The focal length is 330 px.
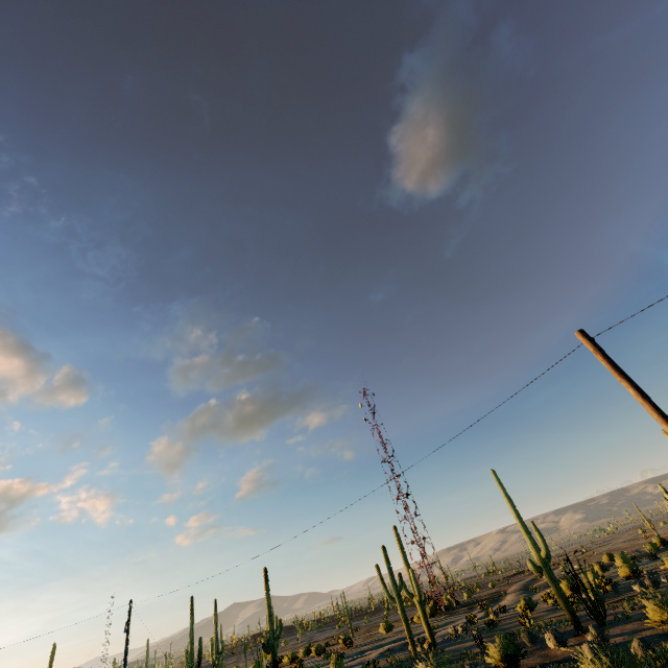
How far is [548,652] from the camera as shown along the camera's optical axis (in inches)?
763

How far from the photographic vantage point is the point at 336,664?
28641mm

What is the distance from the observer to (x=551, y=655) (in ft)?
61.5

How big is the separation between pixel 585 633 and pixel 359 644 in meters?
50.9

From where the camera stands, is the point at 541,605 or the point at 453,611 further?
the point at 453,611

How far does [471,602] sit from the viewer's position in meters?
71.9

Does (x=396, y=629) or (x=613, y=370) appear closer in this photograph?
(x=613, y=370)

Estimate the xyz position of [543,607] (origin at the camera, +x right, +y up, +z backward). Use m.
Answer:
(22.26, -29.15, -35.53)

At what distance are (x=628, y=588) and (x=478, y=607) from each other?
122ft

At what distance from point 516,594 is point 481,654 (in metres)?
55.3

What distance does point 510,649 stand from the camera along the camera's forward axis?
59.0ft

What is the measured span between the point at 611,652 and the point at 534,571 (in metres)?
8.13

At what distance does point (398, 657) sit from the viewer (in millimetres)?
28875

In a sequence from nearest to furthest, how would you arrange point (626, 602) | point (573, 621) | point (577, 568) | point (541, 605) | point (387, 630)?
1. point (573, 621)
2. point (626, 602)
3. point (541, 605)
4. point (387, 630)
5. point (577, 568)

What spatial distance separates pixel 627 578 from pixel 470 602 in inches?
1700

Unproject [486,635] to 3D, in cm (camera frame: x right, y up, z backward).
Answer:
(1351, -2660, -2950)

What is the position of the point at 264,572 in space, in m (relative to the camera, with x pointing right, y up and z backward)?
(-7.05, -24.21, -33.91)

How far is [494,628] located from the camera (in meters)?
31.8

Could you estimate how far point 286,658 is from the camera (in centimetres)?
5975

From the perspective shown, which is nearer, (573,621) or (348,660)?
(573,621)

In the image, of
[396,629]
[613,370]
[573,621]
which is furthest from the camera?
[396,629]

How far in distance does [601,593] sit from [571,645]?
21793mm

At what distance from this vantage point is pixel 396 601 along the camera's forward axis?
29.9 m
